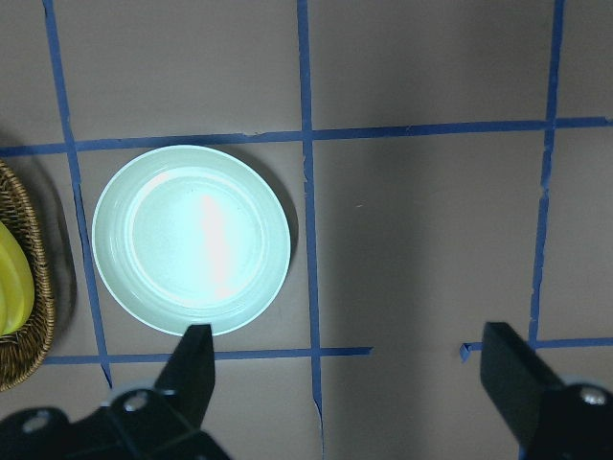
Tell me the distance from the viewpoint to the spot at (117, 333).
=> Close to 49.5cm.
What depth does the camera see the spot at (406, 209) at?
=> Roughly 46.0cm from the viewpoint.
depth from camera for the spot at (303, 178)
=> 45.4cm or so.
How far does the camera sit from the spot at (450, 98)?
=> Roughly 43.5cm.
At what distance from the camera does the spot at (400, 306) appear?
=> It's about 48.4cm away.
